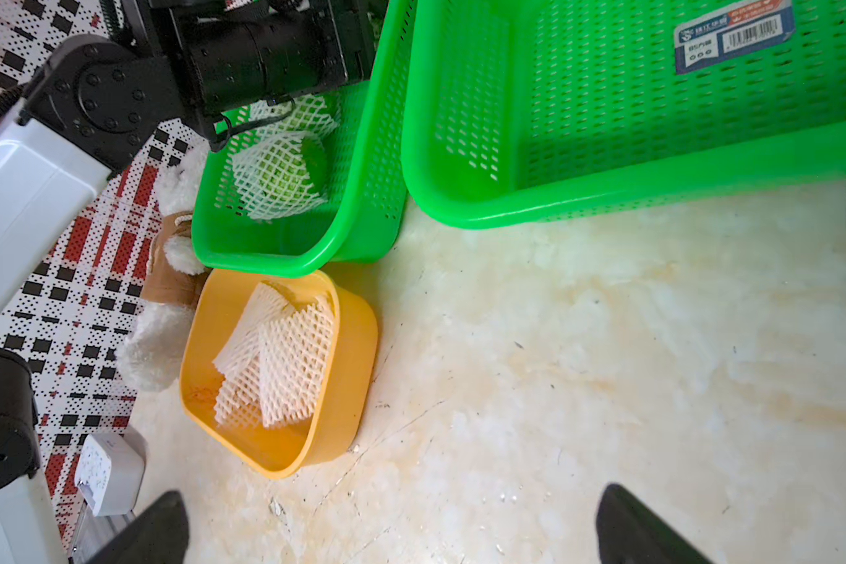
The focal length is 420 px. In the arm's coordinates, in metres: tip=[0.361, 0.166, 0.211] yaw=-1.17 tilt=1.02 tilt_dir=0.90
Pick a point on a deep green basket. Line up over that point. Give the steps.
Deep green basket: pixel (558, 122)
Spot straight below the gripper: (600, 488)
Offset right in the image ~ 0.015 m, after correcting for the viewing angle (in raw pixels, the point is left of the landing spot)
Offset up in the image ~ 0.231 m
Image right, in the arm's axes = (cos(yaw), sin(yaw)) = (cos(-1.17), sin(-1.17)) = (0.390, -0.921)
Image up, in the arm's axes = (-sin(yaw), cos(yaw)) = (0.921, 0.390)
Move = offset right * image right + offset up * image up = 0.015 * (0.390, -0.921) + 0.231 * (0.921, 0.390) = (0.219, 0.076) m
New position = tip + move = (0.361, 0.166) + (0.219, 0.076) = (0.580, 0.242) m
Length of the move = sqrt(0.219**2 + 0.076**2) = 0.232 m
Lined up to begin with (within 0.02 m)? 0.232 >= 0.02, so no
